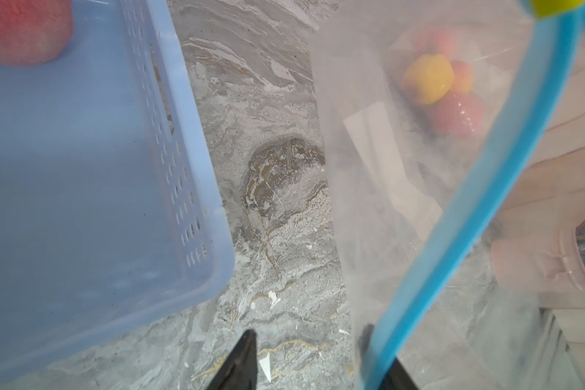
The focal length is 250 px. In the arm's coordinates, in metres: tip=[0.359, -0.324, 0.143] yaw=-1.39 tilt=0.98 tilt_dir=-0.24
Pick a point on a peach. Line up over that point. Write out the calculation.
Peach: pixel (17, 4)
Where the gripper would land: (228, 321)
Offset right in the picture ≈ -0.147 m
Offset up in the picture ≈ 0.153 m
Picture right, in the arm's axes = (cos(yaw), sin(yaw)) = (cos(-1.39), sin(-1.39)) = (0.180, -0.984)
Picture up, in the arm's axes = (-sin(yaw), cos(yaw)) = (0.984, 0.180)
Move = offset right * picture right + offset up * picture up = -0.147 * (0.180, -0.984) + 0.153 * (0.984, 0.180) = (0.124, 0.172) m
Goal = tip + move = (0.359, -0.324) + (0.124, 0.172) = (0.483, -0.152) m
Distance to move = sqrt(0.124^2 + 0.172^2) = 0.212 m
Lined up already (within 0.02 m)? 0.212 >= 0.02, so no
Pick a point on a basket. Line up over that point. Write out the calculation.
Basket: pixel (97, 235)
Where the gripper would land: (228, 321)
Offset right in the picture ≈ -0.094 m
Offset up in the picture ≈ 0.052 m
Picture right, in the arm's axes = (cos(yaw), sin(yaw)) = (cos(-1.39), sin(-1.39)) = (0.180, -0.984)
Picture up, in the arm's axes = (-sin(yaw), cos(yaw)) = (0.984, 0.180)
Move = offset right * picture right + offset up * picture up = -0.094 * (0.180, -0.984) + 0.052 * (0.984, 0.180) = (0.034, 0.102) m
Goal = tip + move = (0.359, -0.324) + (0.034, 0.102) = (0.393, -0.222) m
Distance to move = sqrt(0.034^2 + 0.102^2) = 0.108 m
Lined up already (within 0.02 m)? 0.108 >= 0.02, so no
